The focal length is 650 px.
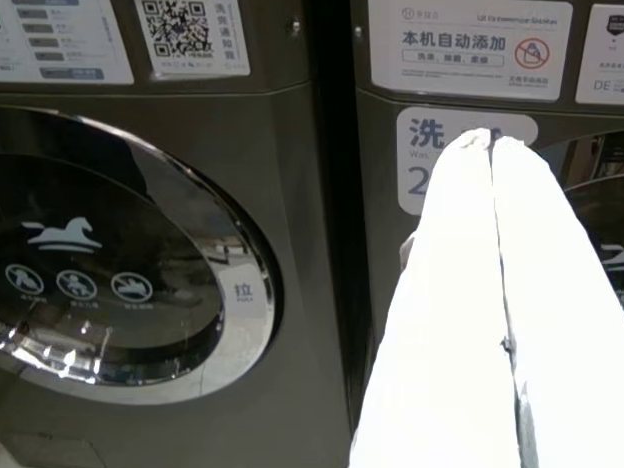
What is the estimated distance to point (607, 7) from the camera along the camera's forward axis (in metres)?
0.57

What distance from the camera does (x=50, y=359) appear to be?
113.2 centimetres

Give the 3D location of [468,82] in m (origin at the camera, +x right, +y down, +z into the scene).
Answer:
(0.159, -0.156, 0.658)

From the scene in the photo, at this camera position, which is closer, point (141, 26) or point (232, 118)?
point (141, 26)

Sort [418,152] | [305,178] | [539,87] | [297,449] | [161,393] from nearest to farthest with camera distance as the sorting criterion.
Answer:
[539,87] < [418,152] < [305,178] < [161,393] < [297,449]

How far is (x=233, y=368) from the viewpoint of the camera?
1.05 meters

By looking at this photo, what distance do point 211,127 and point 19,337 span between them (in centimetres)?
56.0

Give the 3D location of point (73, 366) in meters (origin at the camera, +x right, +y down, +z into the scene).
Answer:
(-0.369, 0.207, 1.130)

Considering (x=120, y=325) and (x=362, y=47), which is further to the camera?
(x=120, y=325)

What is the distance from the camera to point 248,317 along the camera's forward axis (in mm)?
978

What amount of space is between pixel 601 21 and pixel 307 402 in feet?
2.62

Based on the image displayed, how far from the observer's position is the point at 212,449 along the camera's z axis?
129.0cm

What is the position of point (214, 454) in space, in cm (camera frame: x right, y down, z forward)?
(-17.7, 41.3, 130.8)

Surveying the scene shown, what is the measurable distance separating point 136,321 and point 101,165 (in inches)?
11.70

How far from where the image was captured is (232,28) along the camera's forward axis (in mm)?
680

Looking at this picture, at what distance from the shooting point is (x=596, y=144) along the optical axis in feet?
2.22

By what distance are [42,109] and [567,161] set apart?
586 millimetres

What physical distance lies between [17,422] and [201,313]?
0.56 m

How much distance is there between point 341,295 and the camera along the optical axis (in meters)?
1.01

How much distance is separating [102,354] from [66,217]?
0.28 meters

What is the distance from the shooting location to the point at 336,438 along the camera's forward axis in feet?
4.05

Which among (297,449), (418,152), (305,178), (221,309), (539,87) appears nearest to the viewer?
(539,87)

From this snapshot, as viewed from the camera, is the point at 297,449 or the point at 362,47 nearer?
the point at 362,47
